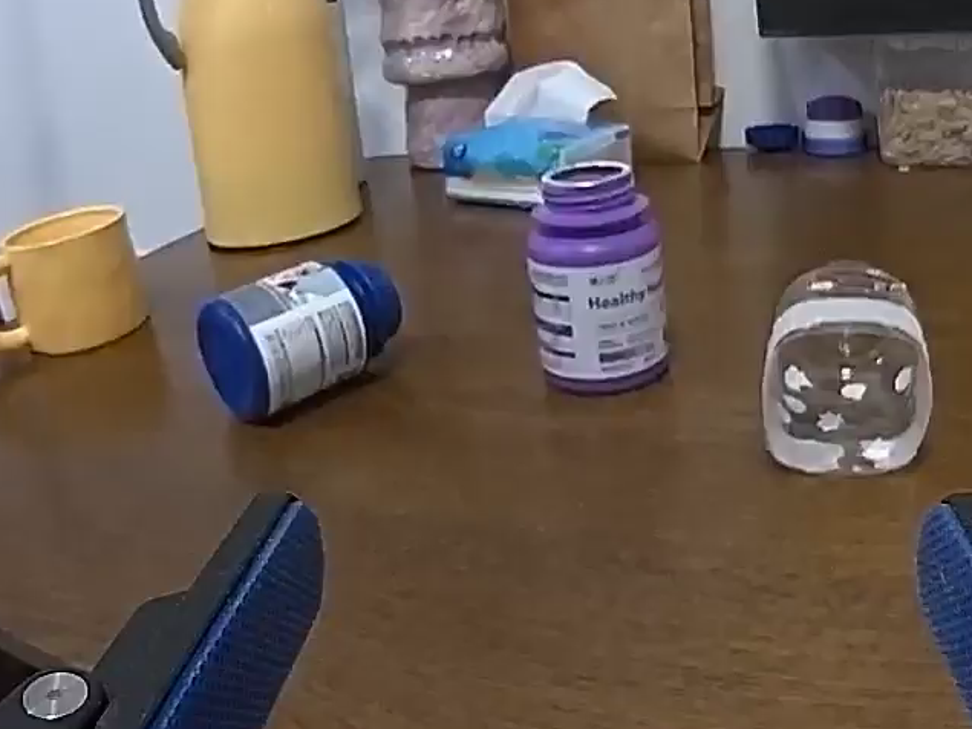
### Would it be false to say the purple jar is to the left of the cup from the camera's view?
yes

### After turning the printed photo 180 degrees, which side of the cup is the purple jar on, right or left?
left

